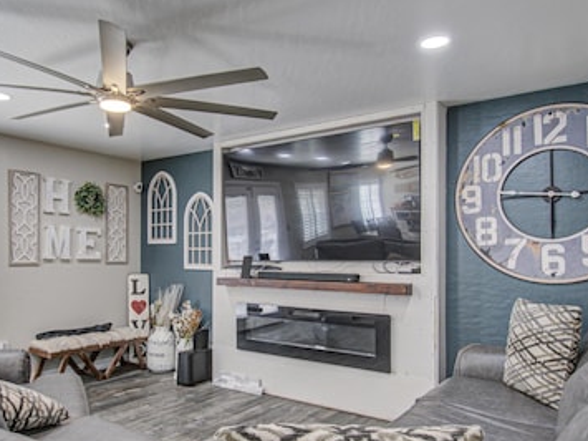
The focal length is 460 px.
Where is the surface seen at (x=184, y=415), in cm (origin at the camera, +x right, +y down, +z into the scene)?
(-86, 152, 351)

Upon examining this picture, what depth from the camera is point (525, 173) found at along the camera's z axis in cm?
331

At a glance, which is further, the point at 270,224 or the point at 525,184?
the point at 270,224

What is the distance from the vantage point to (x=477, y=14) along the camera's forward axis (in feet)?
7.32

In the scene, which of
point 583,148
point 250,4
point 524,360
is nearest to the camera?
point 250,4

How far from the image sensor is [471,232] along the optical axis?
3.49 m

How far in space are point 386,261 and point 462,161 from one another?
926mm

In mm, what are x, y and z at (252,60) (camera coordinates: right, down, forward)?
(-251, -930, 2694)

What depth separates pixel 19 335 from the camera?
4236 millimetres

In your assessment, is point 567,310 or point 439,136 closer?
point 567,310

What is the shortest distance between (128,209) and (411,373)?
3704mm

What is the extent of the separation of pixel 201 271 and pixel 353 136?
230 centimetres

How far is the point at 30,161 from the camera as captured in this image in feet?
14.4

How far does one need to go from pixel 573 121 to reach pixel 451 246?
112 cm

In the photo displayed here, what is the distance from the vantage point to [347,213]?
3.83 metres

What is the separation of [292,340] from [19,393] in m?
2.55

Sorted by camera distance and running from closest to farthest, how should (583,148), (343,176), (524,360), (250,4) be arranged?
(250,4) → (524,360) → (583,148) → (343,176)

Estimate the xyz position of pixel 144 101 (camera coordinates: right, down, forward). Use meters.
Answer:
(-0.76, -0.60, 2.28)

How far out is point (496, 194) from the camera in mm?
3390

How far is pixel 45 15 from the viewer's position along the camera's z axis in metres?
2.06

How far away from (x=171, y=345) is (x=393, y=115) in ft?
10.5

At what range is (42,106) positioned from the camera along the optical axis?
343 cm
